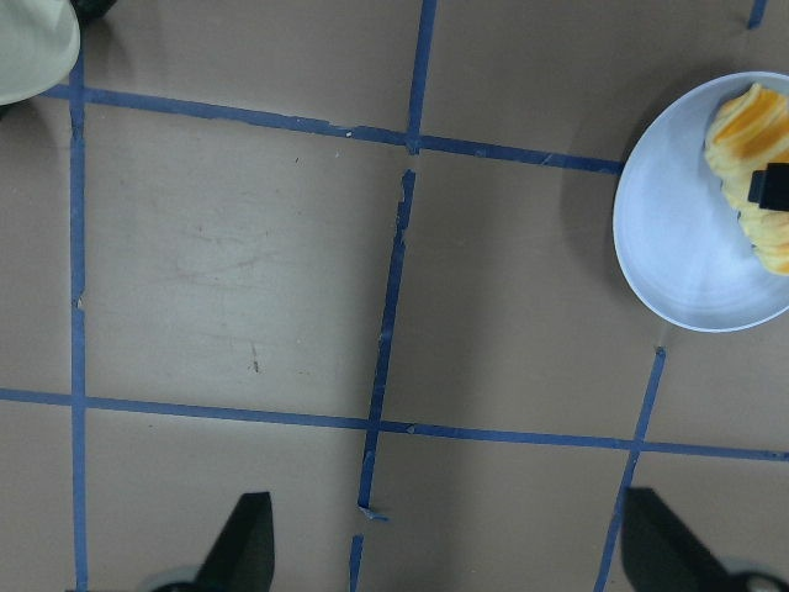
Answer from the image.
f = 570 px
Relative move from jaws to the plate at pixel column 688, row 262? right: 0.23 metres; up: 0.05 metres; forward: 0.32 metres
